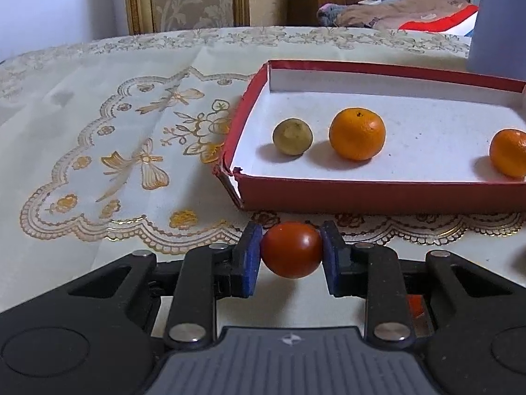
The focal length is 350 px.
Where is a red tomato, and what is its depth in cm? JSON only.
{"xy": [292, 250], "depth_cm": 12.9}
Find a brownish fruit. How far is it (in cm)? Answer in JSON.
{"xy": [293, 137], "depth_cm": 25.7}
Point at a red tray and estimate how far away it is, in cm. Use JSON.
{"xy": [411, 197], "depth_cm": 20.0}
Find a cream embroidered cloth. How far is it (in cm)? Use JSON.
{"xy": [84, 162], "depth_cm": 25.7}
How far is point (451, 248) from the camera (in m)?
0.191
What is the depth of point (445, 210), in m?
0.208
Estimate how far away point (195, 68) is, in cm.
41.9
